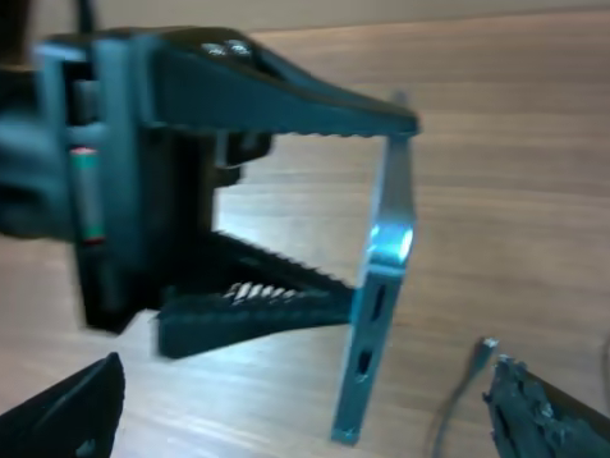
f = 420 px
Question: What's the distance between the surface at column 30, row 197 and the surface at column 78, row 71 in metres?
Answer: 0.051m

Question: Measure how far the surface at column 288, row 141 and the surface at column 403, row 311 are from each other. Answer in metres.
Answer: 0.256m

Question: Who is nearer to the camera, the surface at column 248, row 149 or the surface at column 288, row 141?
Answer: the surface at column 248, row 149

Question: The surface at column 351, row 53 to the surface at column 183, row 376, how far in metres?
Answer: 0.456m

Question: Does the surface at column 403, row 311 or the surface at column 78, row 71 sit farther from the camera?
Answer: the surface at column 403, row 311

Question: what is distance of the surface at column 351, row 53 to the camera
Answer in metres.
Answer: 0.551m

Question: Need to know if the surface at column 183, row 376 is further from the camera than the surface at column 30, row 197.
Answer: yes

